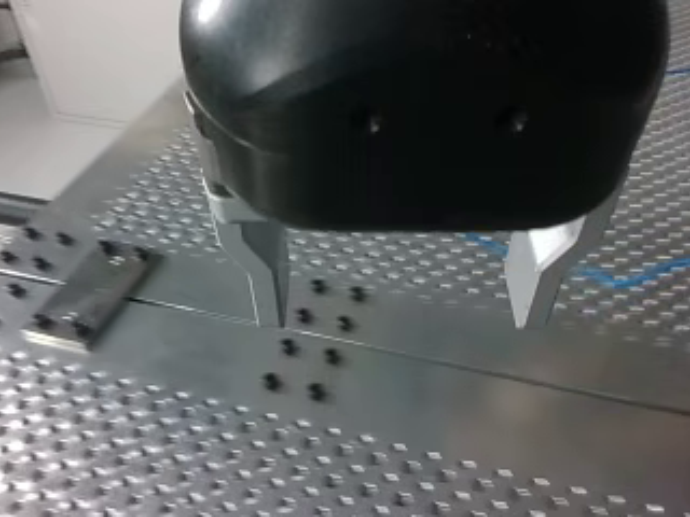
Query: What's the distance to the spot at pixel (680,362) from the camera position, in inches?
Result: Around 16.4 inches.
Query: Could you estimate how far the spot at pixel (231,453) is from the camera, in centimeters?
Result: I'd estimate 37.8 centimeters.
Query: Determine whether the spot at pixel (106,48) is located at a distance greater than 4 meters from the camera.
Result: No
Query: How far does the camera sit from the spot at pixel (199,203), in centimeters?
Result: Close to 55.7 centimeters.
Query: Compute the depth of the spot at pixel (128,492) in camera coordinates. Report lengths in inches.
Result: The spot at pixel (128,492) sits about 14.2 inches away.
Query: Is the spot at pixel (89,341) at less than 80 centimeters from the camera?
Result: Yes
